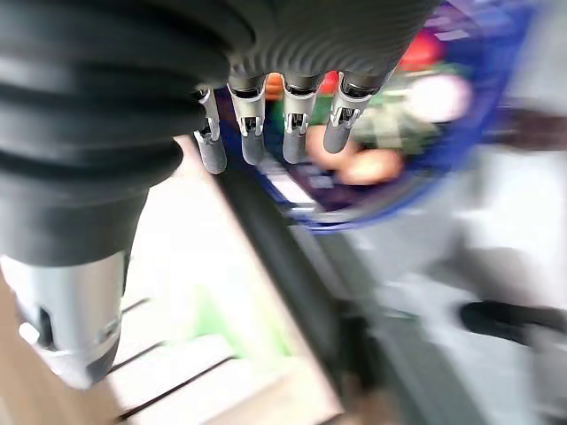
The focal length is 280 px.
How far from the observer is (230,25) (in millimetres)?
55

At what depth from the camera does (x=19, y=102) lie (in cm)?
4.4

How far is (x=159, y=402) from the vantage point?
1.600 ft

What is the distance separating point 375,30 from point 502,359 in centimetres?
86.0

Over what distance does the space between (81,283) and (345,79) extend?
0.121 m

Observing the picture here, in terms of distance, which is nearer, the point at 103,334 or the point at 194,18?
the point at 194,18

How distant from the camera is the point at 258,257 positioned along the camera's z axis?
1.255ft

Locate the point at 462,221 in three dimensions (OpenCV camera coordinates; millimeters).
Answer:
(427, -9, 629)

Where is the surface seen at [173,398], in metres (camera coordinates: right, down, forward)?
(-0.163, 0.295, 0.486)

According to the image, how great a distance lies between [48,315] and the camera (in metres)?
0.065

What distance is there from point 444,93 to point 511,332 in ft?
1.634

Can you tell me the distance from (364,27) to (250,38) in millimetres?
27

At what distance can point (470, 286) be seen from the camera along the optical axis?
2.143ft

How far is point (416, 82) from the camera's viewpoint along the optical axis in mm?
409

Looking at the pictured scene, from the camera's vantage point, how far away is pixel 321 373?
359 millimetres

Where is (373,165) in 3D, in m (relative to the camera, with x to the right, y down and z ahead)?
(0.164, -0.095, 0.445)

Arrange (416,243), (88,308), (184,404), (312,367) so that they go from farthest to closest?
(416,243), (184,404), (312,367), (88,308)

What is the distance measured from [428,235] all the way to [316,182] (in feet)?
1.204

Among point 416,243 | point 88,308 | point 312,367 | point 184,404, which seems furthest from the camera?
point 416,243

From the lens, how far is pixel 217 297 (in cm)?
44.2

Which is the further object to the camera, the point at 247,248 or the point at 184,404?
the point at 184,404

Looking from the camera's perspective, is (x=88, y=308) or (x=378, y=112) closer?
(x=88, y=308)

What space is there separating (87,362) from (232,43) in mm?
87
